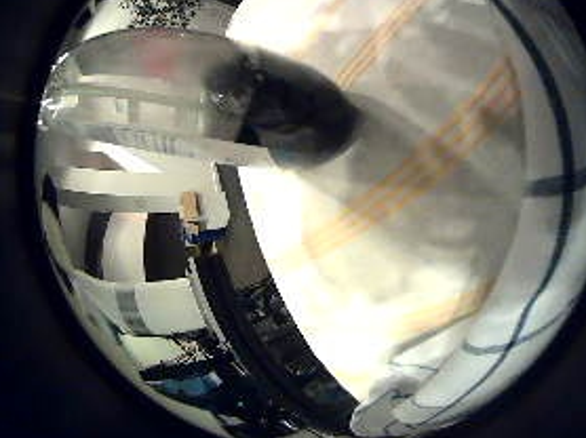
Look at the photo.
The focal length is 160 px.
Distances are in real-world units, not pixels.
Query: Compute the norm of the vector from the point at [412, 167] to the point at [331, 192].
Result: around 4.3 cm
Query: The point at [291, 270] — depth?
Result: around 13.0 cm
Query: Need depth of the point at [220, 201] from the camera.
Result: around 262.6 cm
Query: Depth to the point at [331, 192], please.
Result: around 8.4 cm
Query: Please determine how far apart the point at [291, 270] and the point at [393, 28] are.
Result: around 17.3 cm
Query: Guess how far the point at [393, 28] is from the lens.
Result: around 2.8 cm
